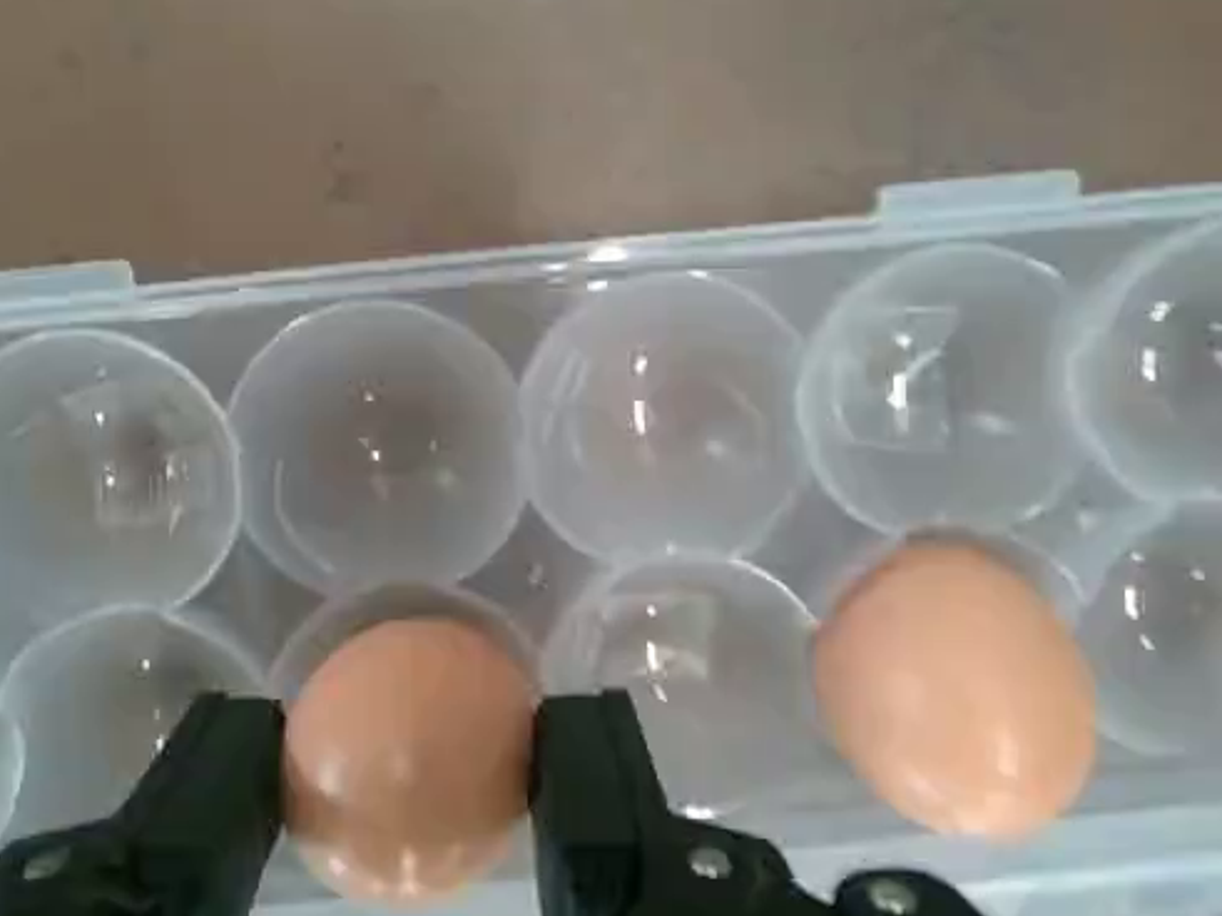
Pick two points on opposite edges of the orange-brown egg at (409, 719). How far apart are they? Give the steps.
Actual span: about 3.7 cm
Opposite edges: (394, 896), (419, 618)
Apparent span = sqrt((419 - 394)^2 + (896 - 618)^2) = 279 px
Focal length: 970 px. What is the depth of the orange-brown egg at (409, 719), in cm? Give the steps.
Depth = focal length * actual span / apparent span = 970 * 3.7 / 279 = 12.9 cm
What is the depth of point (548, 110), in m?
0.174
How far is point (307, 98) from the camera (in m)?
0.172
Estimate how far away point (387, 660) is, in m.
0.134
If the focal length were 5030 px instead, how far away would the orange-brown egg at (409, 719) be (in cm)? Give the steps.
Depth = focal length * actual span / apparent span = 5030 * 3.7 / 279 = 66.7 cm
